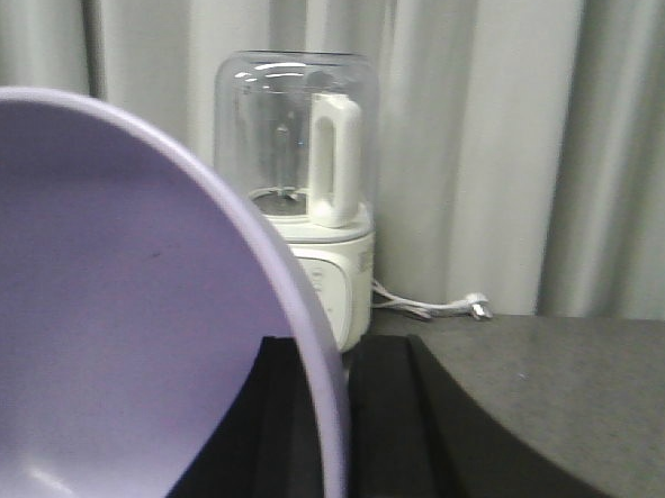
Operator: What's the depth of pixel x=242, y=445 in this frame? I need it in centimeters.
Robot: about 7.9 centimeters
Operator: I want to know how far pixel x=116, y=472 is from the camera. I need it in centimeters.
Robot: about 16.3 centimeters
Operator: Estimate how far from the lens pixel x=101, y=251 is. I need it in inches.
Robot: about 5.8 inches
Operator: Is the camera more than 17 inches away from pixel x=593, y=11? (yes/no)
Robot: yes
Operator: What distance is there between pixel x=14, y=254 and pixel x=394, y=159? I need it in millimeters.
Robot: about 661 millimeters
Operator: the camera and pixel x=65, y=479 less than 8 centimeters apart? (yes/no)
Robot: no
